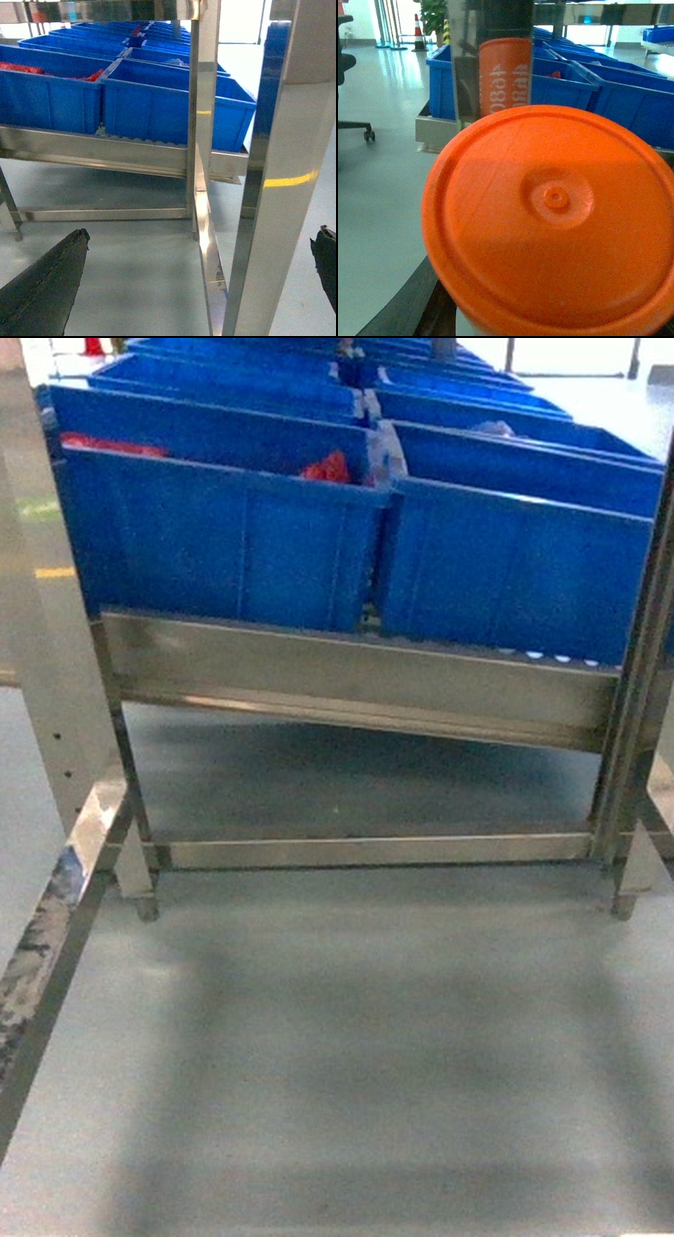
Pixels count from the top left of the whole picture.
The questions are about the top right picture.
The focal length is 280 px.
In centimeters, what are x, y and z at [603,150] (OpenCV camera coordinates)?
(2.1, -0.4, 6.3)

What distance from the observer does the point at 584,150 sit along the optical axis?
0.062 metres

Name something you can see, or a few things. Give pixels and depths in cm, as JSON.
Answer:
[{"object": "orange cap", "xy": [558, 224], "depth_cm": 6.1}]

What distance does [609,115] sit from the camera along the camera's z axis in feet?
2.825

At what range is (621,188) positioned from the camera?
61mm

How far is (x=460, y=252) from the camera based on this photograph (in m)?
0.061

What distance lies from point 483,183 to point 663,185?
0.039 meters

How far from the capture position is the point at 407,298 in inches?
2.57

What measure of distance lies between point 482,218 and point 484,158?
0.044 feet

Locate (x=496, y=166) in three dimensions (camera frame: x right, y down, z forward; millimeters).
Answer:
(-2, 0, 62)

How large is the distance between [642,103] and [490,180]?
2.982ft

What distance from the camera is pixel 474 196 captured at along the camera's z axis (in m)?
0.061

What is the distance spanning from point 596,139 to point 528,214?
0.023m

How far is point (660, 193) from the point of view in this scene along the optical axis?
0.202 feet

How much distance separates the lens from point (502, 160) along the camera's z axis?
0.062m
